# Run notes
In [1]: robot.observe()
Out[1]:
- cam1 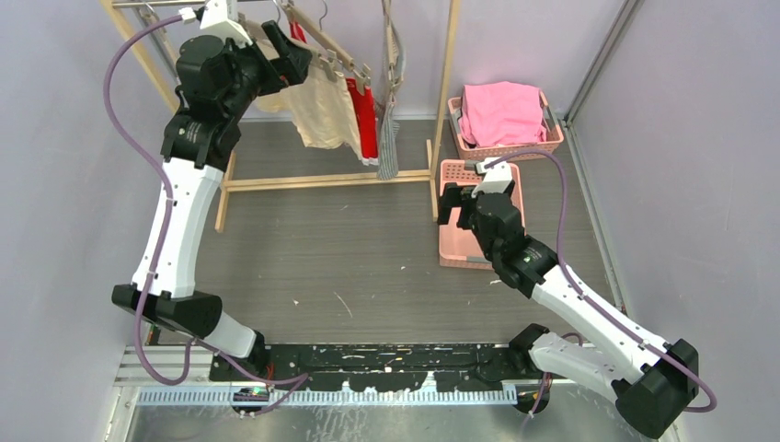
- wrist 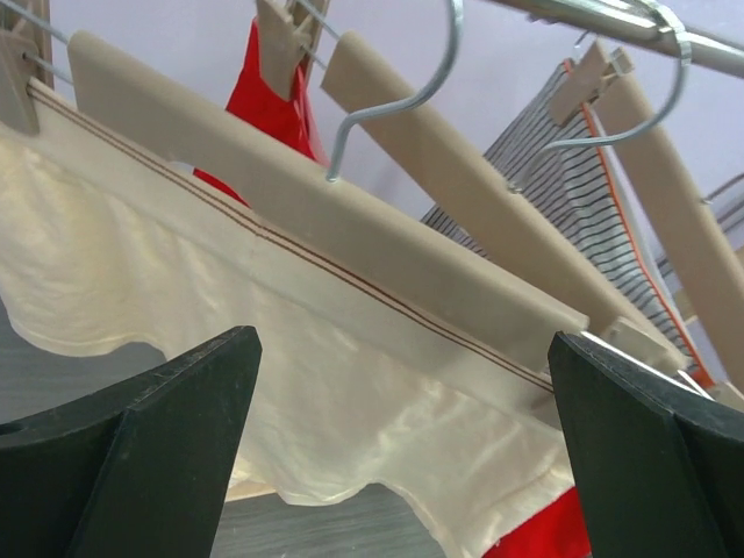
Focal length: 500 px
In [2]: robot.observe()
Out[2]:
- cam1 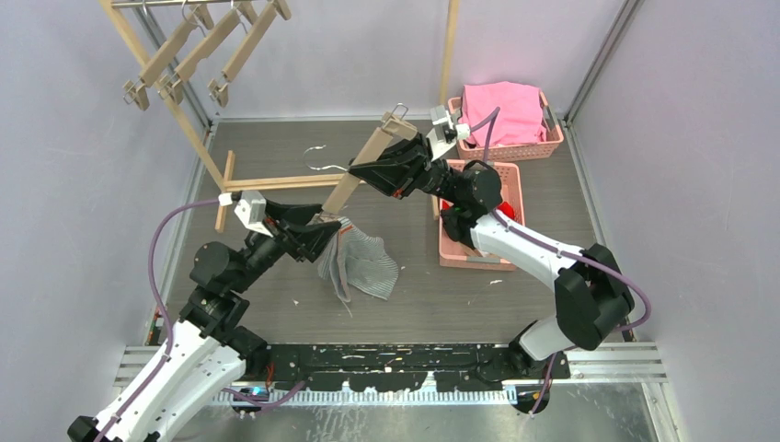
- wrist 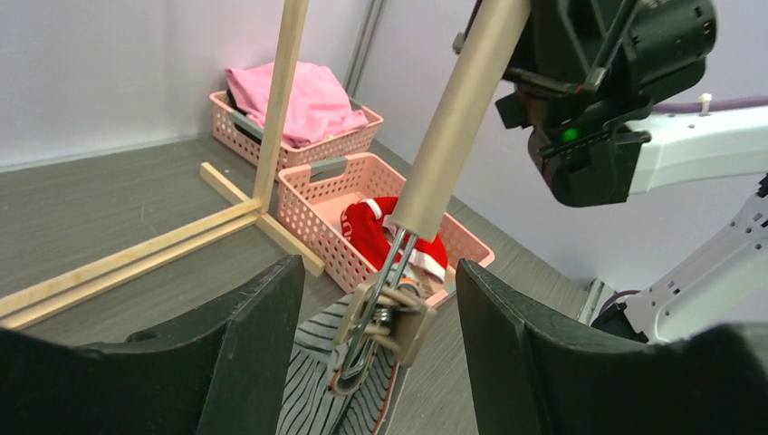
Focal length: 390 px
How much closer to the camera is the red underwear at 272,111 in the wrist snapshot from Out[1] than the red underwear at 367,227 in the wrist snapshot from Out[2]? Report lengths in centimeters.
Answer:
28.5 cm
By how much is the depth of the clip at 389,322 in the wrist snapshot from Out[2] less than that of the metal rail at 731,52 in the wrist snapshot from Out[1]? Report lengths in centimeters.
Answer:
2.5 cm
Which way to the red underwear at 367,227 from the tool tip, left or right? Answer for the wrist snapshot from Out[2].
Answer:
Left
